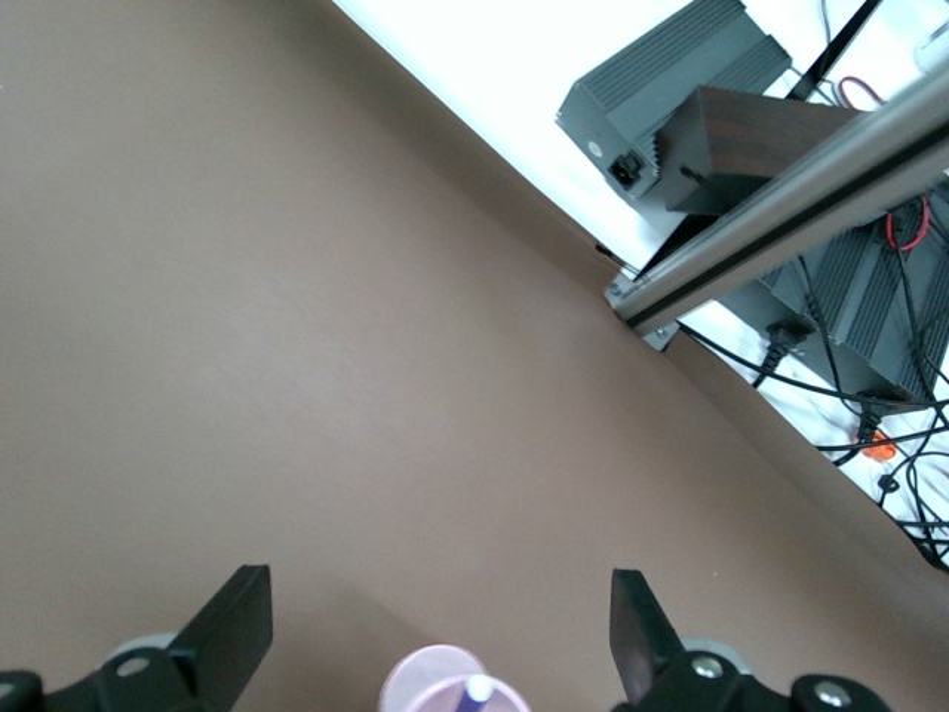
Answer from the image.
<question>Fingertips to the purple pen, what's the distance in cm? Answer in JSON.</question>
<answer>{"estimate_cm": 18}</answer>
